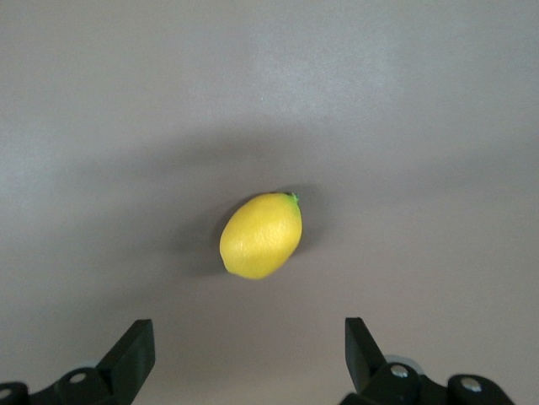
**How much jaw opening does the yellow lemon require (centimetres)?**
About 7 cm.

